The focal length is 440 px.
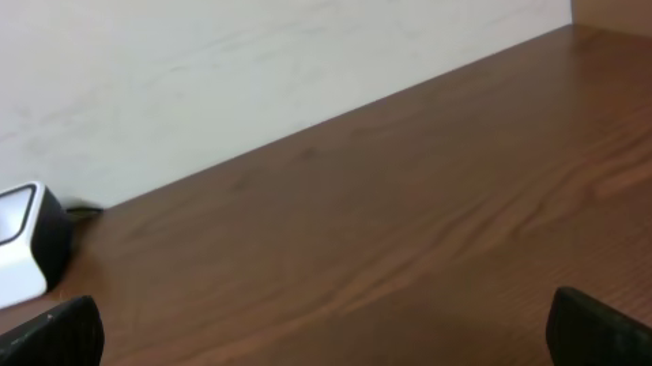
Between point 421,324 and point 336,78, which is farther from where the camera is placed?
point 336,78

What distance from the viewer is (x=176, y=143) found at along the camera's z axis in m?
0.567

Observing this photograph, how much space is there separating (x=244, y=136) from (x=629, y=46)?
48.8cm

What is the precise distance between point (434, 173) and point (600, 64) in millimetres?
261

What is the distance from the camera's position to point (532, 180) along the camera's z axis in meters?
0.377

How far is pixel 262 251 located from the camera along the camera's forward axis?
1.349 ft

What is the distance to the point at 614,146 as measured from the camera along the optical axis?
0.382 m

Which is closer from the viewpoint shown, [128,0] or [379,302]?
[379,302]

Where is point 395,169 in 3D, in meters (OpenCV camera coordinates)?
(0.071, -0.014, 0.456)

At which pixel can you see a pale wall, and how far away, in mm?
(226, 41), 526 mm

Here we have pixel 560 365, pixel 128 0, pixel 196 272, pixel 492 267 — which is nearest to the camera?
pixel 560 365

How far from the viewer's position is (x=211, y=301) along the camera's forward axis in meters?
0.374

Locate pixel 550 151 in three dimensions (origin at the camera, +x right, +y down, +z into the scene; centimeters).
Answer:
(20.4, -2.9, 40.4)

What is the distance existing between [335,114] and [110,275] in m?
0.338

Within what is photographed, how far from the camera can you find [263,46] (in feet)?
1.769

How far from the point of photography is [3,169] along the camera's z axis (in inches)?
20.84

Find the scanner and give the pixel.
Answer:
(11, 248)

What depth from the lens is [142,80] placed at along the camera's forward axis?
0.523 metres

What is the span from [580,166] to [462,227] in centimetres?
11.8
